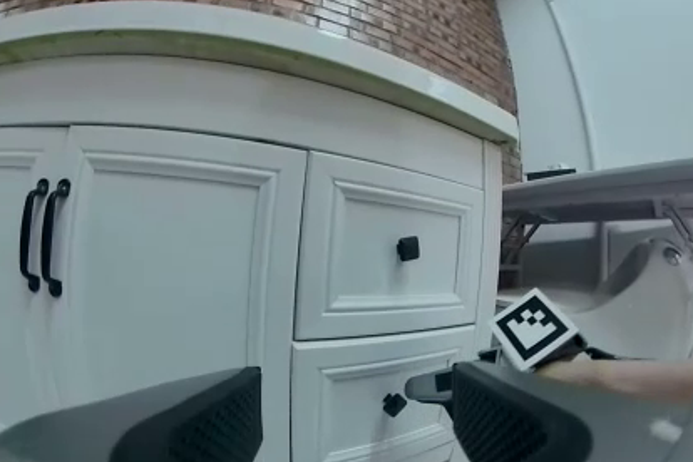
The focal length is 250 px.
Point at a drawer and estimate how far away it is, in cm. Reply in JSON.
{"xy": [355, 287], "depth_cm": 30.6}
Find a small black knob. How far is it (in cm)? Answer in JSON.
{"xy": [407, 246], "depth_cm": 31.5}
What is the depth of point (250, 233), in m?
0.26
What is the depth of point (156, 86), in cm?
22.1
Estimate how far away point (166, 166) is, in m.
0.23
